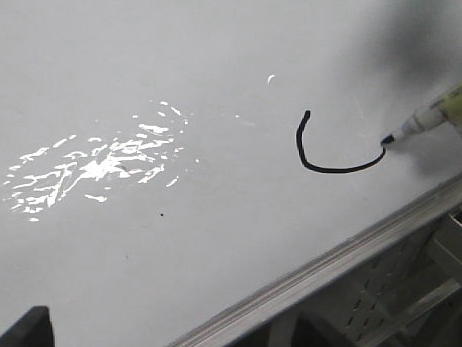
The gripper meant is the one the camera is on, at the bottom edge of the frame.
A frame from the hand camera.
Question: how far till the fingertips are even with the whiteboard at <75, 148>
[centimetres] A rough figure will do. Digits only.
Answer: 15

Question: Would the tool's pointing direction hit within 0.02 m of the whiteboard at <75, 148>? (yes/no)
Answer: No.

